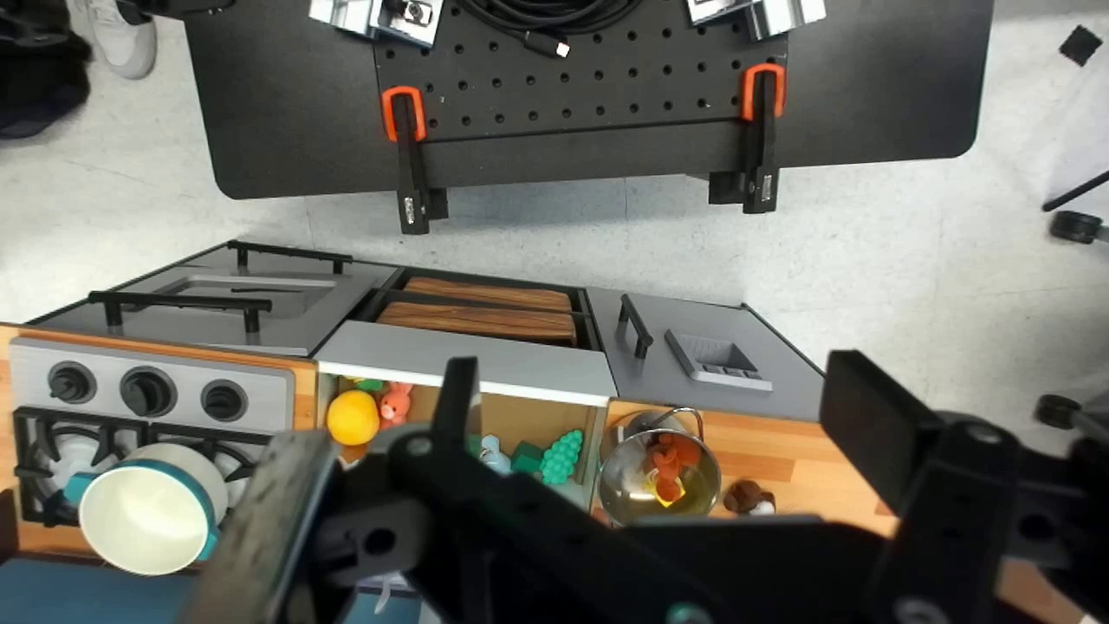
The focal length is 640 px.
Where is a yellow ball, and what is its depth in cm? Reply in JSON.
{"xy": [352, 410], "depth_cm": 72.4}
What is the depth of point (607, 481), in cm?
69.8
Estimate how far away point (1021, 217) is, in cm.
122.8
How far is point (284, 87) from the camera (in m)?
0.481
